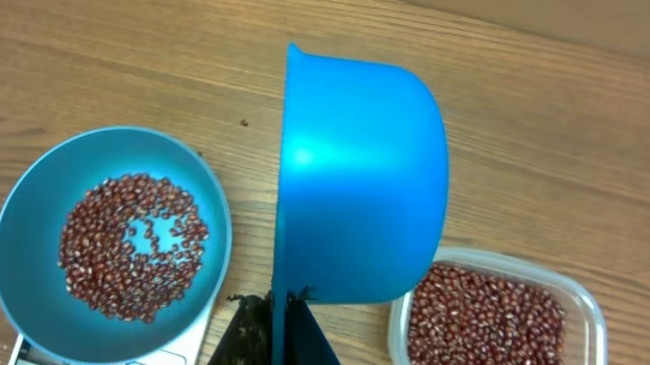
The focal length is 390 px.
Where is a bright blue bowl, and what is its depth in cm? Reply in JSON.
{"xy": [109, 151], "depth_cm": 31.2}
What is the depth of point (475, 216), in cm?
38.7
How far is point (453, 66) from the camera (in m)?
0.429
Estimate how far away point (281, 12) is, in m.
0.440
